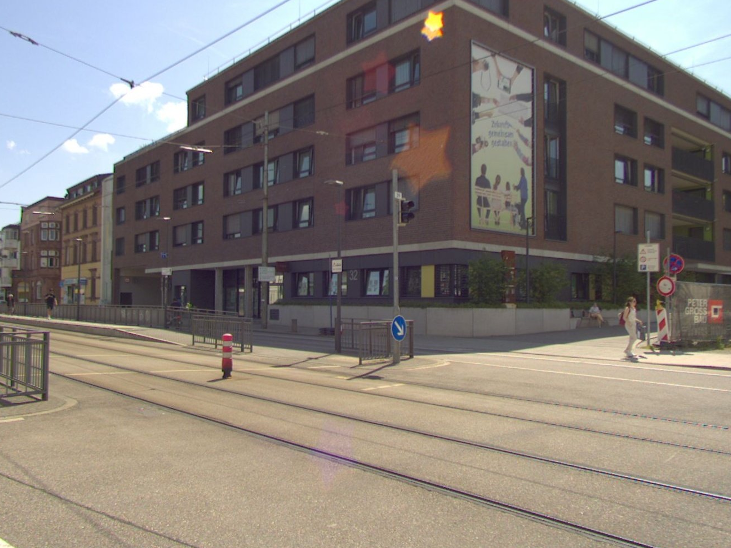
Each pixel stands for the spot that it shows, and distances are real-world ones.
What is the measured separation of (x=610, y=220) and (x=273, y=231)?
19899 millimetres

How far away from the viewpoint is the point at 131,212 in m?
49.1

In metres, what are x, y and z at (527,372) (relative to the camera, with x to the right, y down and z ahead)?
(3.35, 2.01, 11.90)

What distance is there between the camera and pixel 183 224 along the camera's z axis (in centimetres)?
4205

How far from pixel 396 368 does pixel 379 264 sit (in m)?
15.3

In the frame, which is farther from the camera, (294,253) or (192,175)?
(192,175)

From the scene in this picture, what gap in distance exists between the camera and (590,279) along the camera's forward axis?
32.1 metres

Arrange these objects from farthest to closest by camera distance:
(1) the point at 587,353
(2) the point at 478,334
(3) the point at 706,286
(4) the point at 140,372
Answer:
(2) the point at 478,334, (3) the point at 706,286, (1) the point at 587,353, (4) the point at 140,372

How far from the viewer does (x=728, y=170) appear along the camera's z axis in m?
47.5

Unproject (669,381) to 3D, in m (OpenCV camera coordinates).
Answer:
(5.72, 1.99, 11.08)

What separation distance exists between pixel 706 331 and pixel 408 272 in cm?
1180

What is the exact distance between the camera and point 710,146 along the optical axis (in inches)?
1758

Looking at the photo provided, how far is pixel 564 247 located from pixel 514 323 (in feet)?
27.6

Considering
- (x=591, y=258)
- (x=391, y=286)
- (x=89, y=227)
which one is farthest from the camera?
(x=89, y=227)

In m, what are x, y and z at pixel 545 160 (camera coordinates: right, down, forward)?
(9.30, -5.75, 30.02)

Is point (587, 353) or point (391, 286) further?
point (391, 286)

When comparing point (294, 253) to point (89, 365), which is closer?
point (89, 365)

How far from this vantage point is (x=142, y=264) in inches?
1853

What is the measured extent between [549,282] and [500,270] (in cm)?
360

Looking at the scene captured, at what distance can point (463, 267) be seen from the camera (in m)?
25.3

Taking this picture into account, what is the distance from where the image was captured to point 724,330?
19.7 meters

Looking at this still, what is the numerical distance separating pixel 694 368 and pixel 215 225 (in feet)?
102

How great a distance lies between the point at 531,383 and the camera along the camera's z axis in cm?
1034
